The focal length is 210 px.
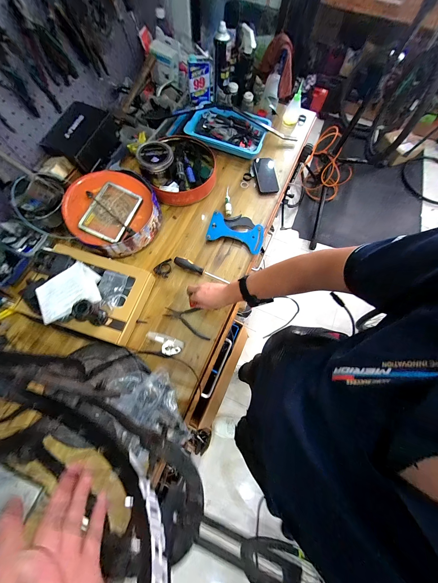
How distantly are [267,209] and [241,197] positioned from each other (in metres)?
0.110

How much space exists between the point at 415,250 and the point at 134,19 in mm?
1151

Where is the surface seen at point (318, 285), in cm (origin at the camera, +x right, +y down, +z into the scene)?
(18.8, -1.1, 40.4)

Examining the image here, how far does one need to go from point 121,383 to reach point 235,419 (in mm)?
906

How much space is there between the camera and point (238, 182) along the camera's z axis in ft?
2.787

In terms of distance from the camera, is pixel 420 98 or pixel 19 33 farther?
pixel 420 98

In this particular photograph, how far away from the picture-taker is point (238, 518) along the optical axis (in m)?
1.093

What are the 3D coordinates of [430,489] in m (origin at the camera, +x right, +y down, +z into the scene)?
(0.152, 0.142, 0.153)

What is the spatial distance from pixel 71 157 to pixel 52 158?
2.19 inches

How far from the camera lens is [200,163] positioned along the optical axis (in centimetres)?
84.8

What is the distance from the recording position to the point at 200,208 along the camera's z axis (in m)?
0.762

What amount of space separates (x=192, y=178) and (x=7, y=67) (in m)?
0.535

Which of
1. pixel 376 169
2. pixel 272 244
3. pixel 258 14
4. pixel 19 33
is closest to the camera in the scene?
pixel 19 33

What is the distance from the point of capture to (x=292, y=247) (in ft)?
5.580

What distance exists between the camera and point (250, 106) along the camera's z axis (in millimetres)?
939

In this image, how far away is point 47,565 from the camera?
0.577 ft

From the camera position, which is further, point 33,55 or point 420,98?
point 420,98

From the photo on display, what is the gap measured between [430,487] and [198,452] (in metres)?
1.212

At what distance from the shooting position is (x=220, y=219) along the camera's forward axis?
752 millimetres

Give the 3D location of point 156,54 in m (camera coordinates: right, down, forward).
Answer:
(-0.248, -0.938, 0.842)

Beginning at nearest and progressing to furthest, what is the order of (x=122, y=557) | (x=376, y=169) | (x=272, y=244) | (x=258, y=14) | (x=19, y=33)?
(x=122, y=557), (x=19, y=33), (x=258, y=14), (x=272, y=244), (x=376, y=169)

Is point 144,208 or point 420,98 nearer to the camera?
point 144,208

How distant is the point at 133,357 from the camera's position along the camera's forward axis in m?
0.588
